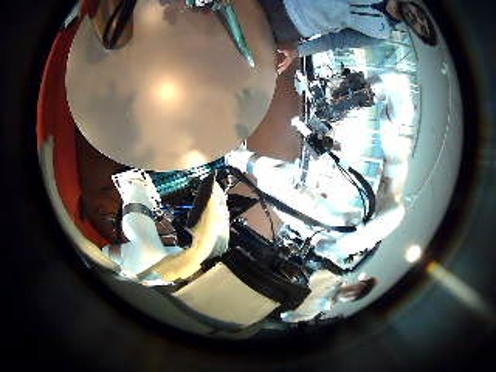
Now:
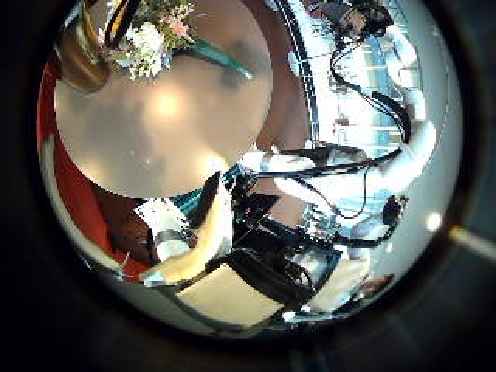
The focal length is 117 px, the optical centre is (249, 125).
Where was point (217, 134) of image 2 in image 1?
[212, 122]
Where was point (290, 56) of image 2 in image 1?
[297, 74]
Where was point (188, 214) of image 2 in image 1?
[164, 197]
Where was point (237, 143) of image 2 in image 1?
[229, 137]
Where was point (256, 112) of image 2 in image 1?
[253, 113]
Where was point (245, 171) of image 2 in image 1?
[230, 168]
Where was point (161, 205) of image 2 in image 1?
[140, 178]
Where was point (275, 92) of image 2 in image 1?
[275, 104]
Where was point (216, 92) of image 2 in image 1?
[220, 84]
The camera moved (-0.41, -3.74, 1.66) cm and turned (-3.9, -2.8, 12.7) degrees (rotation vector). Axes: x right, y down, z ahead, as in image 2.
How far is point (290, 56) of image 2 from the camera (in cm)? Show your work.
Same point in image 1: (297, 74)
Lens distortion: too large to triangulate
Depth by eye: about 259.5 cm
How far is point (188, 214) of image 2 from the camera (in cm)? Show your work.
Same point in image 1: (164, 197)
Lens distortion: too large to triangulate
Depth by eye: about 35.4 cm
